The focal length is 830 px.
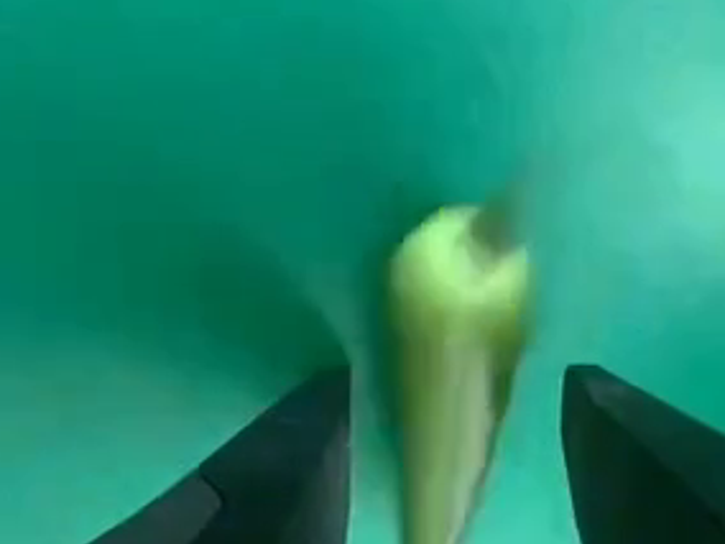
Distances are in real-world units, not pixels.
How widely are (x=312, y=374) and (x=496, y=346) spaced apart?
0.03m

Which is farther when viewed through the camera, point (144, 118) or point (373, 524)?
point (373, 524)

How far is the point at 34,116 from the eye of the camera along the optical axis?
3.60 inches

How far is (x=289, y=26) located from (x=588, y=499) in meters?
0.07

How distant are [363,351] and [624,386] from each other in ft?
0.11

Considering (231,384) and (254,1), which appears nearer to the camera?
(254,1)

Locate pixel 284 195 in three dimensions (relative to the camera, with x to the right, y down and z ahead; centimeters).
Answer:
(-0.9, -0.9, 10.1)

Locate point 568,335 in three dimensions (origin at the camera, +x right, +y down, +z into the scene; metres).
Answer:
(0.030, 0.009, 0.120)

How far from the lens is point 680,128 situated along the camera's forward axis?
11.0 centimetres

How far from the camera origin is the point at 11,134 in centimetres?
9.2

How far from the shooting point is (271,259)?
10.5 centimetres

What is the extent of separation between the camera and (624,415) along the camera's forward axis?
91 mm

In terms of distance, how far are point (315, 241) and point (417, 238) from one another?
0.042ft

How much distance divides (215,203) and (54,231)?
0.02 m

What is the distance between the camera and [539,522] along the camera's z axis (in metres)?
0.14

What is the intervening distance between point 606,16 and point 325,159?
38 millimetres

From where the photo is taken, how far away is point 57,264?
100 millimetres

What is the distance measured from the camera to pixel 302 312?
10.9 centimetres

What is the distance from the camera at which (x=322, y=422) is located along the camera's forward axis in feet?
0.29

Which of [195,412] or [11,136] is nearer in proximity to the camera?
[11,136]

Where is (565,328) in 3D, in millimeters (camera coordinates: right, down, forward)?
(30, 8, 120)
